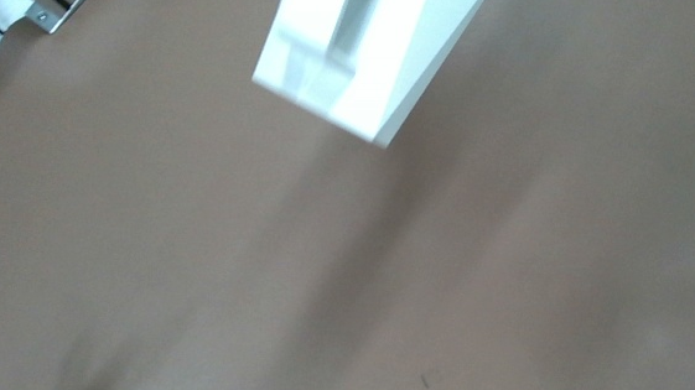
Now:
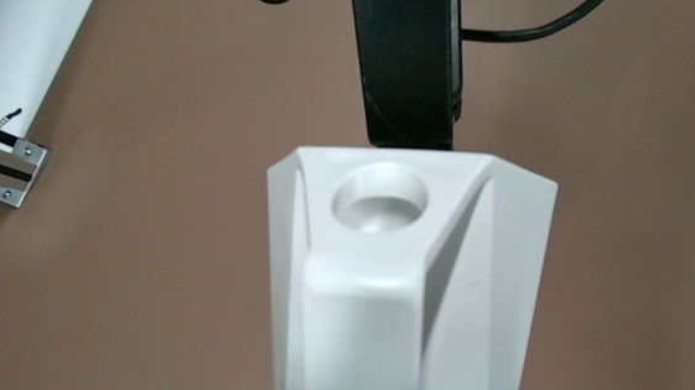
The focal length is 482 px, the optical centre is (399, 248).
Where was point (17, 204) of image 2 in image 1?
[51, 31]
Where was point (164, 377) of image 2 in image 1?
[163, 227]
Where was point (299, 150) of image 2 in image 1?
moved
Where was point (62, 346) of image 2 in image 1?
[71, 176]
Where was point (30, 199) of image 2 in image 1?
[64, 29]
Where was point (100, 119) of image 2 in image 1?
out of view
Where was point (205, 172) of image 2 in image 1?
[241, 48]
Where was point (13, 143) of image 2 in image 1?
out of view
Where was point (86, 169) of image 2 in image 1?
[125, 14]
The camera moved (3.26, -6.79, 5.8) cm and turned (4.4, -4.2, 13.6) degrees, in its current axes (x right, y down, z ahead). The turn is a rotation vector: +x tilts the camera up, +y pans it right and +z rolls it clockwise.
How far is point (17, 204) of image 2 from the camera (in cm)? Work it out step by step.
In image 1: (51, 31)
Lens distortion: small
Corrected for the turn = (51, 31) rotated by (-4.4, 4.2, -13.6) degrees = (76, 160)
Shift in x = 76 − 17 = 59 px
Pixels from centre = 76 − 399 = -323 px
Depth = (focal length × move right − pixels from centre × move ahead) / shift = (482 × 3.26 − (-323) × 5.8) / 59 = (1571.32 − (-1873.4)) / 59 = 3444.72 / 59 = 58.4 cm
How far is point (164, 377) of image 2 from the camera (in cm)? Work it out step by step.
In image 1: (163, 227)
Lens distortion: small
Corrected for the turn = (163, 227) rotated by (-4.4, 4.2, -13.6) degrees = (210, 314)
Shift in y = 314 − 377 = -63 px
Pixels from centre = 314 − 248 = 66 px
Depth = (focal length × move down − pixels from centre × move ahead) / shift = (482 × (-6.79) − 66 × 5.8) / (-63) = (-3272.78 − 382.8) / (-63) = -3655.58 / (-63) = 58.0 cm
